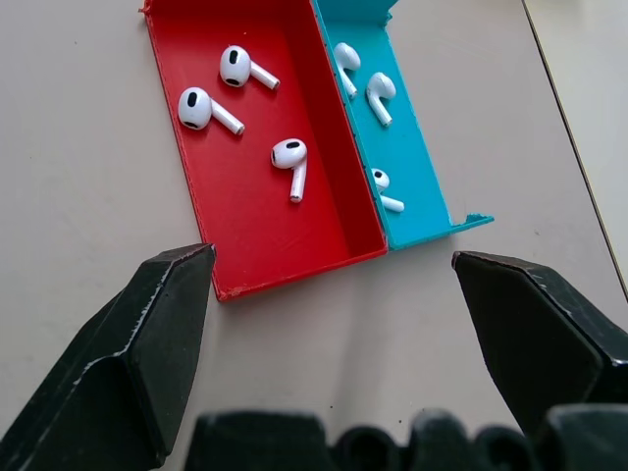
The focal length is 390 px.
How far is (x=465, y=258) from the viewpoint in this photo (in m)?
0.097

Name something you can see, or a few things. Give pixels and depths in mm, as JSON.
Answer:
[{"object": "earbuds", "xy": [290, 156], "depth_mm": 182}]

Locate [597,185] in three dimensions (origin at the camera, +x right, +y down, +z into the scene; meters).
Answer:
(0.234, -0.039, 0.309)

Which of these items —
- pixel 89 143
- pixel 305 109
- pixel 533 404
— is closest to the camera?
pixel 533 404

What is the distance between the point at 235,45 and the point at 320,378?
0.166 metres

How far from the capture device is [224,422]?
0.157 feet

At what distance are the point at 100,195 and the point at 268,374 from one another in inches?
3.94

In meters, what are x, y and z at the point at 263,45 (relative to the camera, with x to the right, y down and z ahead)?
(-0.024, -0.099, 0.201)

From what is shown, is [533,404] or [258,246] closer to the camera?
[533,404]

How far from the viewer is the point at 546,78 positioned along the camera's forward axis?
12.61 inches

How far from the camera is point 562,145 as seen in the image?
1.001 feet

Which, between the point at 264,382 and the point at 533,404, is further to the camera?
the point at 264,382

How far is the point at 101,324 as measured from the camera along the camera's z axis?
0.201 ft

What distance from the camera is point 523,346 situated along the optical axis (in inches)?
2.90

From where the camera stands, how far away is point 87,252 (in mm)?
147

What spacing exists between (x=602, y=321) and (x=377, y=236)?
113mm

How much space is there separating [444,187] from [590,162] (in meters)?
0.171

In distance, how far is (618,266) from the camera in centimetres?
29.2
